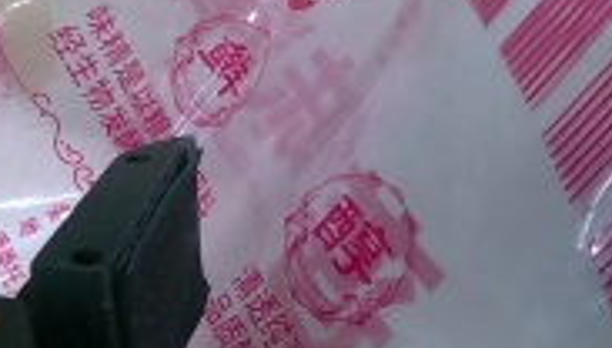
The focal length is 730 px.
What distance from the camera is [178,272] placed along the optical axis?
0.294 ft

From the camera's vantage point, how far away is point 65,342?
7.3cm

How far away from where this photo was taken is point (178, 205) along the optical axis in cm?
8.9

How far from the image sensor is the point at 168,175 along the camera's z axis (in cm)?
8.9

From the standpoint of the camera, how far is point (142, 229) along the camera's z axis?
0.262 feet

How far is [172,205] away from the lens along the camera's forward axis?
0.09m
